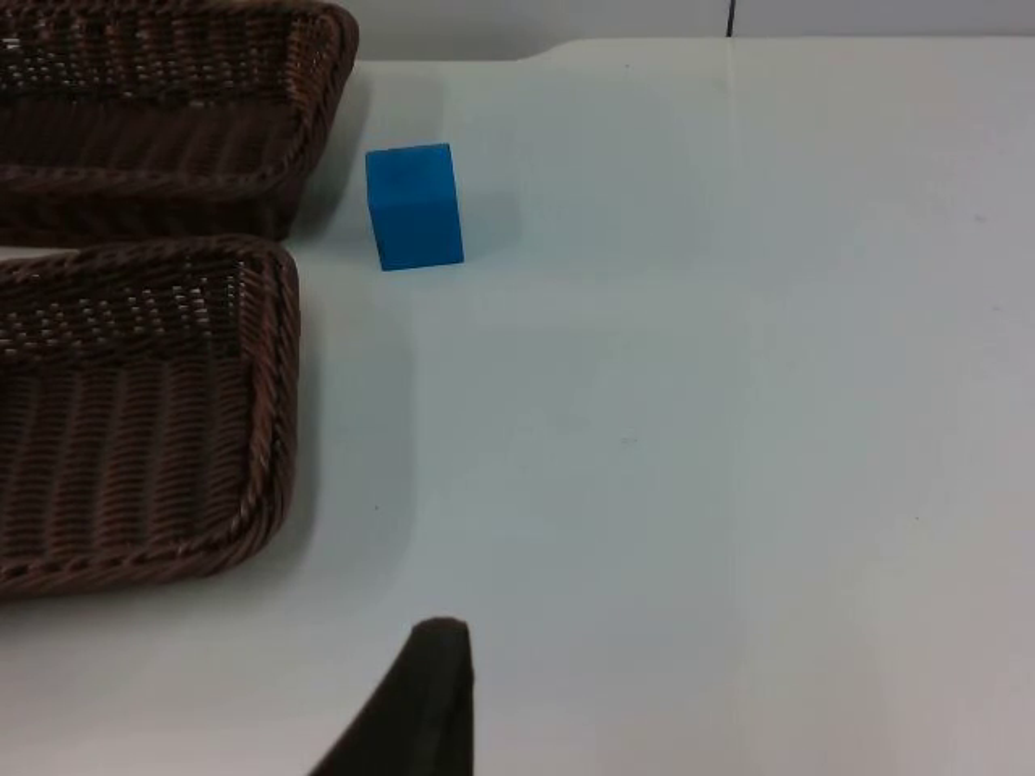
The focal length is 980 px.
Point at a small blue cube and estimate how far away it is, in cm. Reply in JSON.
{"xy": [411, 185], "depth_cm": 54.5}
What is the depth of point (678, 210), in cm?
59.6
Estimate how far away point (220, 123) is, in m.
0.65
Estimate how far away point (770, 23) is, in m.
0.71
